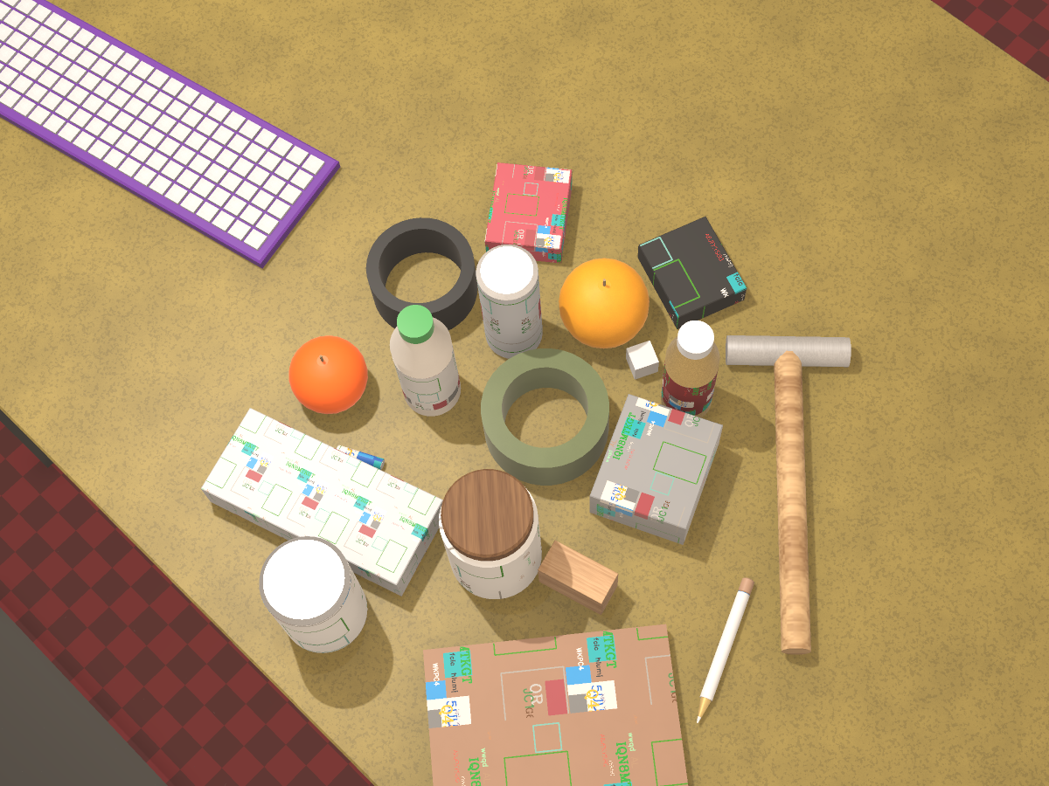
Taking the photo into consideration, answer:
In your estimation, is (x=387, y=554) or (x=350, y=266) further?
(x=350, y=266)

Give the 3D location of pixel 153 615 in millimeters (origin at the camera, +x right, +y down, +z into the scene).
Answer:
(-560, 336, 2311)

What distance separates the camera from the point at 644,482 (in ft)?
4.31

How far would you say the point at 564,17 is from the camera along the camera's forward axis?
1552 millimetres

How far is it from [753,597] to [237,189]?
62.3cm

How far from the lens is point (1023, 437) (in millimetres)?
1365

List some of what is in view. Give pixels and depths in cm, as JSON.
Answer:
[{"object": "jar", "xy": [491, 534], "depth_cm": 121.7}, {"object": "keyboard", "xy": [155, 131], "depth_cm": 150.1}]

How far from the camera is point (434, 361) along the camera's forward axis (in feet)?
4.25

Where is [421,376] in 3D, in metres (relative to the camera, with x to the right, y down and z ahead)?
(-0.088, -0.014, 1.308)

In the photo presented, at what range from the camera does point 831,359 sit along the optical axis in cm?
137.8

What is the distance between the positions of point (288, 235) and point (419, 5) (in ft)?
0.95

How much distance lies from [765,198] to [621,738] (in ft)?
1.75

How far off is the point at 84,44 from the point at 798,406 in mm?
799

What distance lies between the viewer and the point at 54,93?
1.53 m

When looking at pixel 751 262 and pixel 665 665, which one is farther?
pixel 751 262

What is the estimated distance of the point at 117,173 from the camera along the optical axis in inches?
58.59

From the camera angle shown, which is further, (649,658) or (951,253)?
(951,253)

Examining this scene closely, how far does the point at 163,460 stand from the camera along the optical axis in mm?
1390
